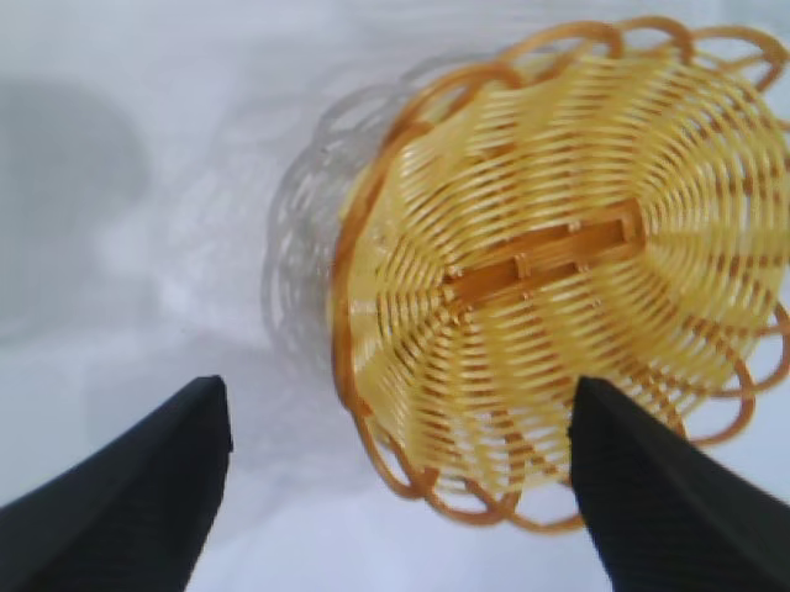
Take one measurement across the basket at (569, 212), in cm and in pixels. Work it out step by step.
Physical size ≈ 17.2 cm
Edge pixels: (560, 26), (560, 530)
Apparent size = 530 - 26 = 504 px
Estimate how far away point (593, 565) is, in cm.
24.1
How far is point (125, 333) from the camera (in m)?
0.168
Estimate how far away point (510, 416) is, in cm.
15.1
